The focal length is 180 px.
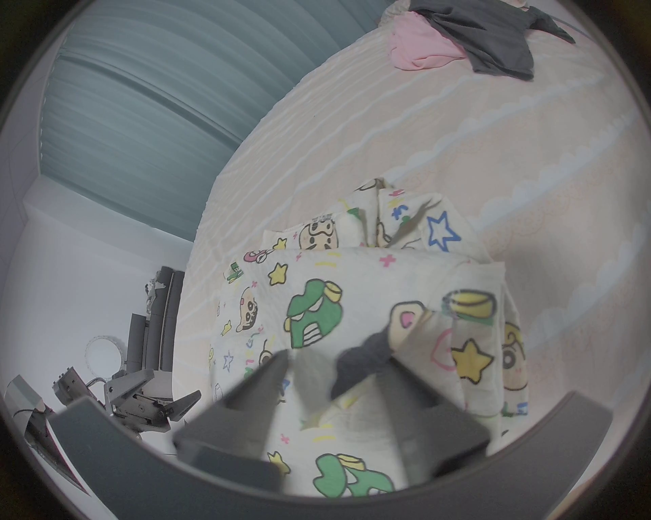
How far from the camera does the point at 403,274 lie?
81mm

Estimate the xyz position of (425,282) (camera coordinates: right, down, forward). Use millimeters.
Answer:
(46, 10, 74)

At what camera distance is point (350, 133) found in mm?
204

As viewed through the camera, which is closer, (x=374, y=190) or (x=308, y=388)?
(x=308, y=388)

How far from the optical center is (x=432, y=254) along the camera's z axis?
8.0 cm

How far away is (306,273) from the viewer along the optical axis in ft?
0.421

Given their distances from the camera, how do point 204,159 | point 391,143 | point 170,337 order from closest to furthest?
point 391,143 < point 204,159 < point 170,337

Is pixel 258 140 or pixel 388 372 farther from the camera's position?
pixel 258 140

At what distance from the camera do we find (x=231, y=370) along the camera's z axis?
0.147 meters

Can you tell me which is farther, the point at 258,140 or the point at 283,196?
the point at 258,140

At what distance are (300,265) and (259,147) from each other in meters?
0.594

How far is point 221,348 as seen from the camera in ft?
0.577

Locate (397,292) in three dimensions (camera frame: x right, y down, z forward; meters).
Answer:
(0.035, 0.015, 0.080)

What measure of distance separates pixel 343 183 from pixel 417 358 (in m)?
0.171

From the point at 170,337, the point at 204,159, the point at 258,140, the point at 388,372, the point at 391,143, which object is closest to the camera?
the point at 388,372

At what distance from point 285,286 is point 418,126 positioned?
203mm

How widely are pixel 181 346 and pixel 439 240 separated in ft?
2.405

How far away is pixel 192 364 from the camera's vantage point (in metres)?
0.339

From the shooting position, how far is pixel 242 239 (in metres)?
0.315

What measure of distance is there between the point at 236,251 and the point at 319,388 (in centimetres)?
29.7

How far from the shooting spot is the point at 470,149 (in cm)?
10.0

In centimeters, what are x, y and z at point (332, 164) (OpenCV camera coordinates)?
(1.0, -12.1, 20.5)

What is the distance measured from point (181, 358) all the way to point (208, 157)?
1.485 m
